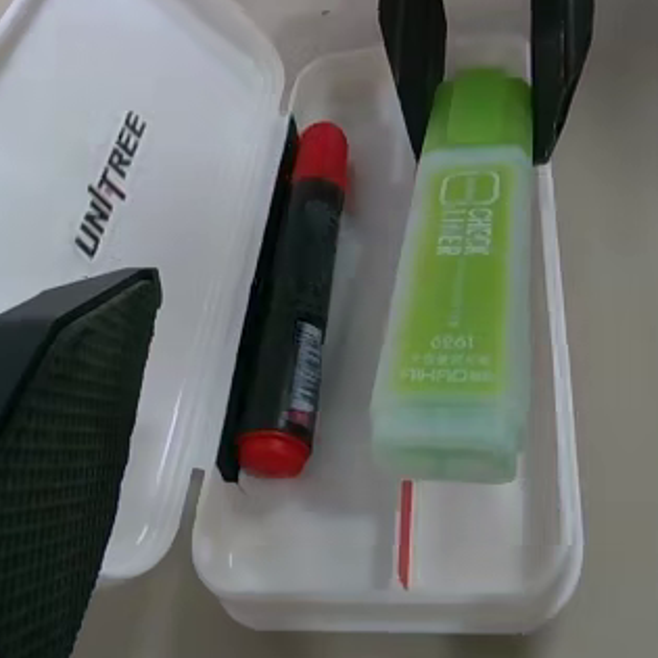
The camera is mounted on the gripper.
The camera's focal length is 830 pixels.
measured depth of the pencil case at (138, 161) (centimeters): 22.5
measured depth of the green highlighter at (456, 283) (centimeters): 17.1
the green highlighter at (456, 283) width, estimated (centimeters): 2.7
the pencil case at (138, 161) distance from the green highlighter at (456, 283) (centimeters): 10.3
